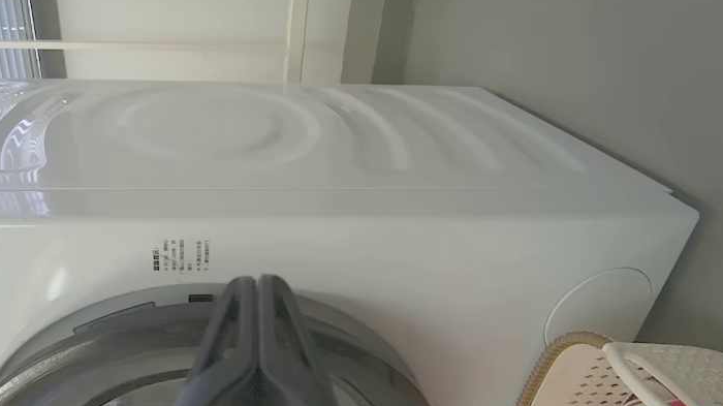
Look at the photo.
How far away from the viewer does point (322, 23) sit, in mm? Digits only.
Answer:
1157
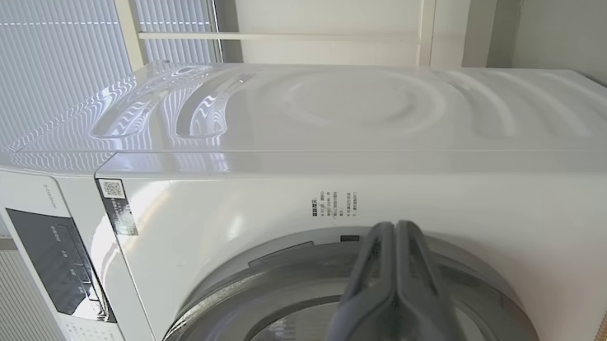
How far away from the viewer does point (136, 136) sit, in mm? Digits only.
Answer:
452
